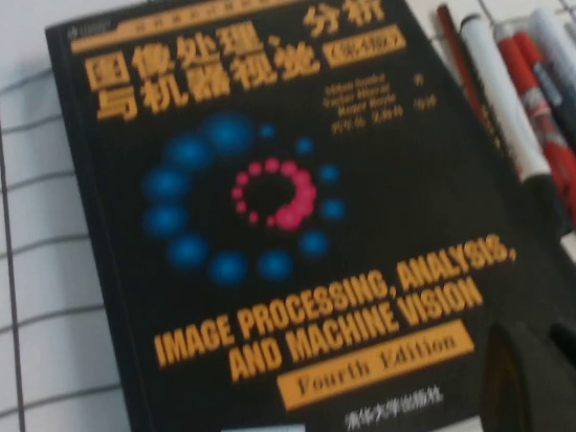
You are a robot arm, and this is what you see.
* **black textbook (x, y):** <280, 216>
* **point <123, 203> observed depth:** 0.28 m
